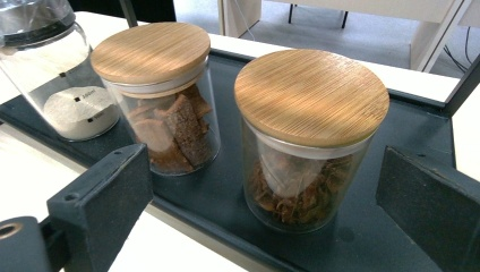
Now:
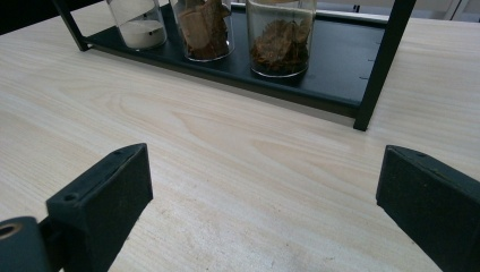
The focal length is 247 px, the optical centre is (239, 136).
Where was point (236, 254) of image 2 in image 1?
out of view
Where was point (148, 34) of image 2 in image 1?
[87, 121]
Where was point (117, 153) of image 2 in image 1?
on the gripper
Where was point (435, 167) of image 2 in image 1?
on the gripper
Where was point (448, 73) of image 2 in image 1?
out of view
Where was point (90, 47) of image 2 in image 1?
[7, 117]
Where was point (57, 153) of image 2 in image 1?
out of view
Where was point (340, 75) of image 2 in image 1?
[391, 230]
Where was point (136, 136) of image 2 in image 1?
out of view
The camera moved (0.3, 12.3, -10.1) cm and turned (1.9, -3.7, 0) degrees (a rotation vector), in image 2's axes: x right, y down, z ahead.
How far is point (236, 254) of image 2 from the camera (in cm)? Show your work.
Match in image 1: out of view, so can't triangulate
Estimated depth ≈ 13.6 cm
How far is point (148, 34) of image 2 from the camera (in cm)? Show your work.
Match in image 1: (87, 121)
Lens distortion: small
Corrected for the turn = (87, 121) rotated by (-1.9, 3.7, 0) degrees = (108, 130)
Disparity in y = 130 − 34 = 96 px
Pixels from centre = 130 − 136 = -6 px
Depth = (focal length × move down − pixels from centre × move ahead) / disparity = (247 × 12.3 − (-6) × (-10.1)) / 96 = (3038.1 − 60.6) / 96 = 2977.5 / 96 = 31.0 cm
